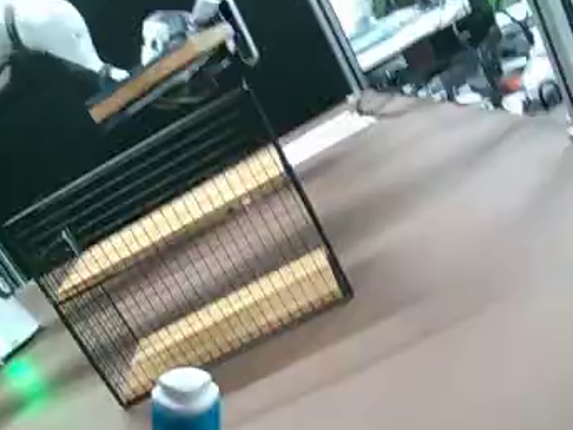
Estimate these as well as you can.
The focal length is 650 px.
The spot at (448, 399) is 0.000 m above the tabletop.
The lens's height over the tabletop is 0.286 m.
